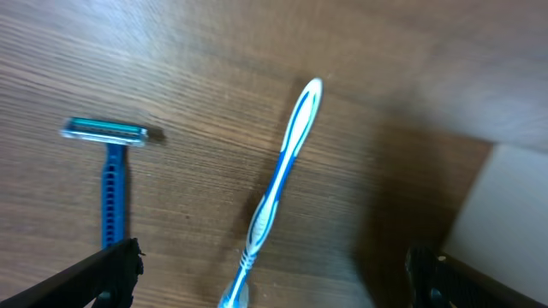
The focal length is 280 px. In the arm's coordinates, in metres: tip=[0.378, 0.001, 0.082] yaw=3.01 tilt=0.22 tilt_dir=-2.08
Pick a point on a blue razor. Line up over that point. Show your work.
Blue razor: at (118, 135)
Where the gripper would land: (261, 172)
Error right in the picture ≈ -0.080 m
Error up in the picture ≈ 0.028 m
Picture right, in the arm's axes = (cos(yaw), sin(yaw)) = (cos(3.01), sin(3.01)) = (-0.991, 0.131)
Picture up, in the arm's axes = (-sin(yaw), cos(yaw)) = (-0.131, -0.991)
Move = error right * picture right + error up * picture up = -0.080 * (-0.991, 0.131) + 0.028 * (-0.131, -0.991) = (0.076, -0.038) m
Target = tip + move = (0.378, 0.001) + (0.076, -0.038) = (0.454, -0.037) m
Length of the move = sqrt(0.076^2 + (-0.038)^2) = 0.085 m
Lined up to begin with (within 0.02 m)? 0.085 >= 0.02, so no
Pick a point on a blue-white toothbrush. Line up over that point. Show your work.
Blue-white toothbrush: at (311, 103)
Where the gripper would land: (261, 172)
Error right in the picture ≈ 0.029 m
Error up in the picture ≈ 0.045 m
Picture right, in the arm's axes = (cos(yaw), sin(yaw)) = (cos(3.01), sin(3.01)) = (-0.991, 0.131)
Picture up, in the arm's axes = (-sin(yaw), cos(yaw)) = (-0.131, -0.991)
Move = error right * picture right + error up * picture up = 0.029 * (-0.991, 0.131) + 0.045 * (-0.131, -0.991) = (-0.035, -0.041) m
Target = tip + move = (0.378, 0.001) + (-0.035, -0.041) = (0.343, -0.040) m
Length of the move = sqrt((-0.035)^2 + (-0.041)^2) = 0.054 m
Lined up to begin with (within 0.02 m)? 0.054 >= 0.02, so no
